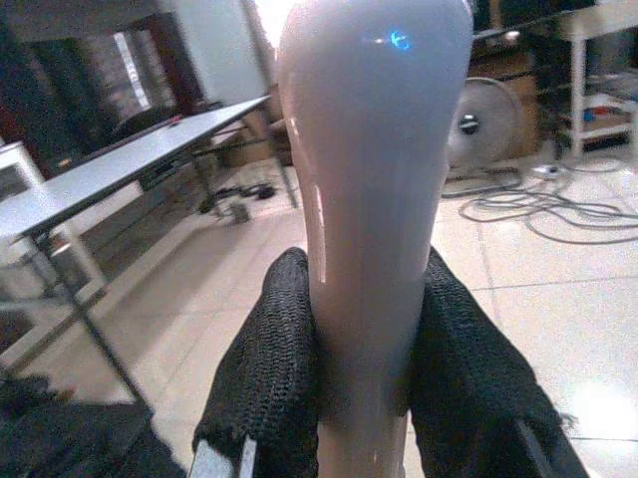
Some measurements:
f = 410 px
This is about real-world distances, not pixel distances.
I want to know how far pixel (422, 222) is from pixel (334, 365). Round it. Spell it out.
three centimetres

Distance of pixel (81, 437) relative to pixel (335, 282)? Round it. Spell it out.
one hundred twelve centimetres

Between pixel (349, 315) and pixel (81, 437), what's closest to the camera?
pixel (349, 315)

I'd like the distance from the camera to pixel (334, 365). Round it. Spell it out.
seven centimetres

